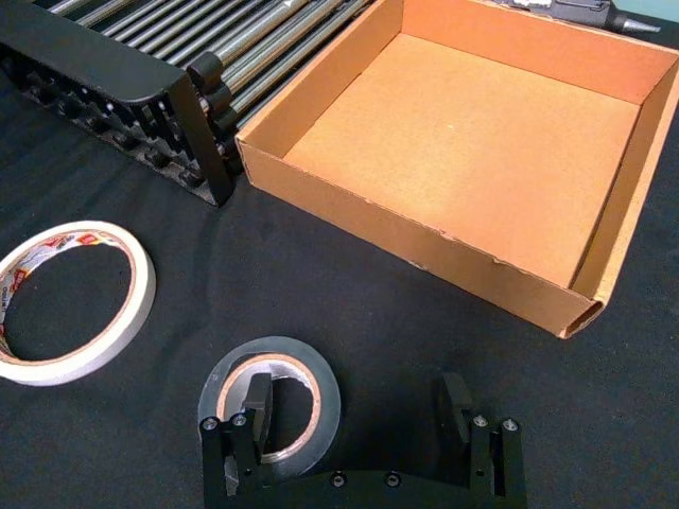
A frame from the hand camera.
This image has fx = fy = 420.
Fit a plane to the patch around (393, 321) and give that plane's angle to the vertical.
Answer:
Around 90 deg
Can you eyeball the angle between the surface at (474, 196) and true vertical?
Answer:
Around 89 deg
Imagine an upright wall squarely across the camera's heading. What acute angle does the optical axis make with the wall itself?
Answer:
Around 33 deg
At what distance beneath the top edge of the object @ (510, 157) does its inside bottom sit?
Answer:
Around 3.7cm
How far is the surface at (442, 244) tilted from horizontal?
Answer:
Around 89 deg
